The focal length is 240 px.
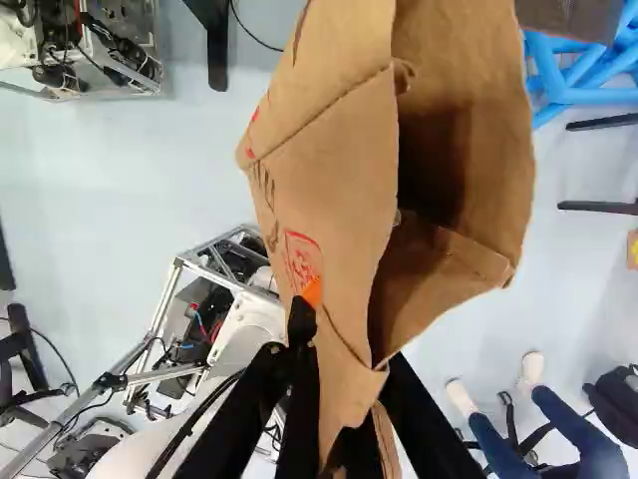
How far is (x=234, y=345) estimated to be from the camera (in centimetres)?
55.7

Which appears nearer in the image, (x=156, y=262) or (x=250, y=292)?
(x=250, y=292)

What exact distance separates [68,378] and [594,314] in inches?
123.70

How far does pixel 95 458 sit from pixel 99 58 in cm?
198.6

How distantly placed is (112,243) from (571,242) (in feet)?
7.730

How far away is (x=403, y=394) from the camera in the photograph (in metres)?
0.101

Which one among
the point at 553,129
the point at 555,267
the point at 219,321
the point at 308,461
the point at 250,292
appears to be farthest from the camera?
the point at 555,267

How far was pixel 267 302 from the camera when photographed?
609 millimetres

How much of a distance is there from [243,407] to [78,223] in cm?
157.4

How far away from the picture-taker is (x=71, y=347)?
1306mm

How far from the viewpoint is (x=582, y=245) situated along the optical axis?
1236 mm

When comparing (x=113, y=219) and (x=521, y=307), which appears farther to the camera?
(x=521, y=307)

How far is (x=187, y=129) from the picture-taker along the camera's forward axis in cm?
102.9

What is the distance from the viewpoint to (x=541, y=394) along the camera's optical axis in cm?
125.3

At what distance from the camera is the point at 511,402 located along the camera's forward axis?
4.728 ft

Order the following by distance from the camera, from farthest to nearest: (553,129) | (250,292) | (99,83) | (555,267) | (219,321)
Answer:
(555,267) > (553,129) > (99,83) > (219,321) > (250,292)

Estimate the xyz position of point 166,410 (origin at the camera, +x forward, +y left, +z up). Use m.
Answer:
(0.758, 0.520, -0.522)

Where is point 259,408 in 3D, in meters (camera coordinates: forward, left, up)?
(0.105, 0.030, -0.071)

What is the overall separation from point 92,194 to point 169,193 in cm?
36.8

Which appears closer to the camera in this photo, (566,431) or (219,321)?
(219,321)

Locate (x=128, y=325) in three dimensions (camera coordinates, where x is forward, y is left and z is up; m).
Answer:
(1.277, 1.085, -0.416)

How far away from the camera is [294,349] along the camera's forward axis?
129 millimetres

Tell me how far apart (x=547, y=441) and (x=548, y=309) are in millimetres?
1035
